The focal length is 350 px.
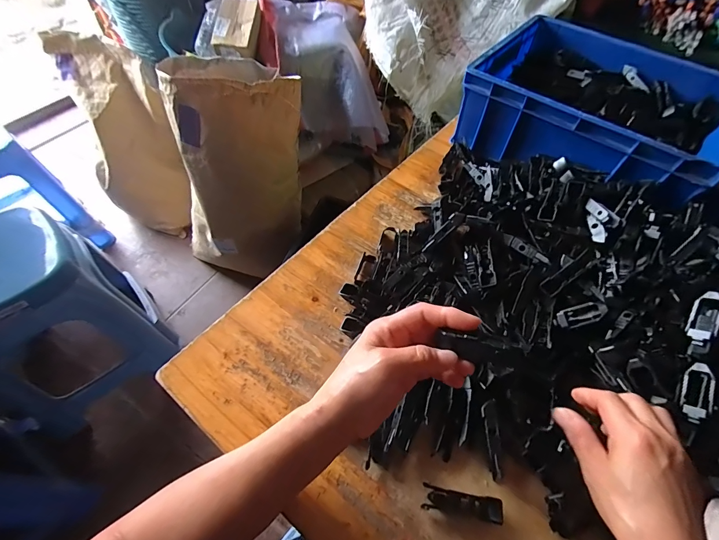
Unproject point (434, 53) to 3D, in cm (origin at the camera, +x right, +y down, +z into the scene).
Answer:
(27.4, -79.4, 129.1)

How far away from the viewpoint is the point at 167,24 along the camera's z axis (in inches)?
44.60

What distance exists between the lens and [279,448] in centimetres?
26.1

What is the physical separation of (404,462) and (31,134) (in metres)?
1.93

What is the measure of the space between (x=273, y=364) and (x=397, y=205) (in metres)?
0.28

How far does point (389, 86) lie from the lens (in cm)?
132.9

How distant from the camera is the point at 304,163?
1.42 m

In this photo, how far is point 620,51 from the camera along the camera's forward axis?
22.25 inches

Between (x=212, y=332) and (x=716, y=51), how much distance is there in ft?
6.70

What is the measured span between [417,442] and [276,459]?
5.61 inches

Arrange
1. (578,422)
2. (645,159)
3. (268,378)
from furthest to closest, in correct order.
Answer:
(645,159), (268,378), (578,422)

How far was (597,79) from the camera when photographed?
55.6 cm

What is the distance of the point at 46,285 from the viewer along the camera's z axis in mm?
695

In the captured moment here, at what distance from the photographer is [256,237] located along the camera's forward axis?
1.09 m

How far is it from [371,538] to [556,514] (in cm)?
16.2

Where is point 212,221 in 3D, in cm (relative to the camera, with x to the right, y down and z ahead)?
(-44.4, -14.8, 106.8)

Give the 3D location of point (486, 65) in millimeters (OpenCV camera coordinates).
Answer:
(193, -309, 535)

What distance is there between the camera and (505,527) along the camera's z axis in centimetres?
30.4

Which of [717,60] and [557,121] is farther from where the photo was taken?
[717,60]

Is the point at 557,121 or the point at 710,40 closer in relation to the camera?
the point at 557,121

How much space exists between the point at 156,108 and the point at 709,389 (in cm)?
163.6

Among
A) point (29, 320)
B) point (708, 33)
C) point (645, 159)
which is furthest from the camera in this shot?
point (708, 33)

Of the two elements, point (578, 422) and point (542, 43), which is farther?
point (542, 43)
